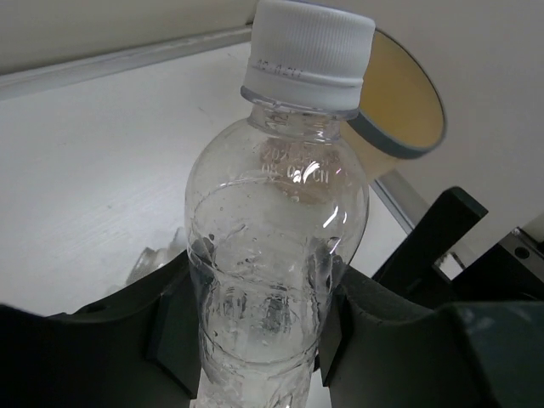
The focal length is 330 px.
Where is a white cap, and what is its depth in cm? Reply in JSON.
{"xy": [310, 48], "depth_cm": 8.4}
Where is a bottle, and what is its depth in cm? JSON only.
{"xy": [276, 193], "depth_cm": 10.4}
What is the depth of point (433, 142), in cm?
50.8
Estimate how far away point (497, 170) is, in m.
0.673
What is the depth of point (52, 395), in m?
0.046
